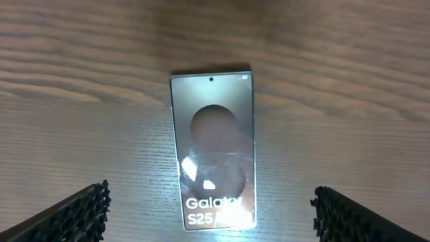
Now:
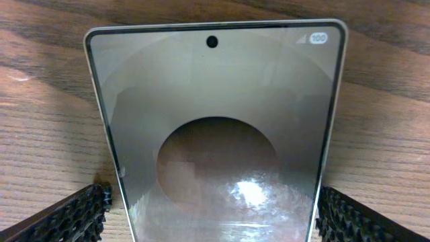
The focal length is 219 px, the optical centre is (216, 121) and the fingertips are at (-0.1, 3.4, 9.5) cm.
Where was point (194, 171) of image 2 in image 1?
[205, 128]
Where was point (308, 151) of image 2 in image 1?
[247, 117]
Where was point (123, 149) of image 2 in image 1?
[178, 119]
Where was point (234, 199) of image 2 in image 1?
[222, 141]
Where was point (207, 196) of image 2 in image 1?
[210, 140]
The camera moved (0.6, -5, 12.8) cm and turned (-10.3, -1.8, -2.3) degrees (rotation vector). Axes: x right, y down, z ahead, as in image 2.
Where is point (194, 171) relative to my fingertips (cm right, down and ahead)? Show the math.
Same point in image 1: (205, 128)
Lens distortion: small
Corrected for the turn = (205, 128) rotated by (10.3, 1.8, 2.3) degrees = (212, 88)
Shift in y = 88 - 171 = -83 px
Pixels from centre = 88 - 121 = -33 px
Depth = (focal length * move down - pixels from centre * move ahead) / shift = (219 * (-5) - (-33) * 12.8) / (-83) = (-1095 - (-422.4)) / (-83) = -672.6 / (-83) = 8.1 cm
Right of the camera = (x - centre x) * depth / focal length = (194 - 216) * 8.1 / 219 = -0.8 cm
Down from the camera = (y - centre y) * depth / focal length = (171 - 121) * 8.1 / 219 = 1.8 cm
Offset = (right, down, depth) - fingertips = (-0.8, 1.8, 8.1) - (-0.1, 3.4, 9.5) = (-0.7, -1.6, -1.4) cm
Between the fingers? no
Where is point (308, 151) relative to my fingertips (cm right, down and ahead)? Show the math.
Same point in image 1: (247, 117)
Lens distortion: small
Corrected for the turn = (247, 117) rotated by (10.3, 1.8, 2.3) degrees = (256, 78)
Shift in y = 78 - 151 = -73 px
Pixels from centre = 78 - 121 = -43 px
Depth = (focal length * move down - pixels from centre * move ahead) / shift = (219 * (-5) - (-43) * 12.8) / (-73) = (-1095 - (-550.4)) / (-73) = -544.6 / (-73) = 7.5 cm
Right of the camera = (x - centre x) * depth / focal length = (308 - 216) * 7.5 / 219 = 3.2 cm
Down from the camera = (y - centre y) * depth / focal length = (151 - 121) * 7.5 / 219 = 1.0 cm
Offset = (right, down, depth) - fingertips = (3.2, 1.0, 7.5) - (-0.1, 3.4, 9.5) = (3.3, -2.4, -2.0) cm
Between the fingers? no
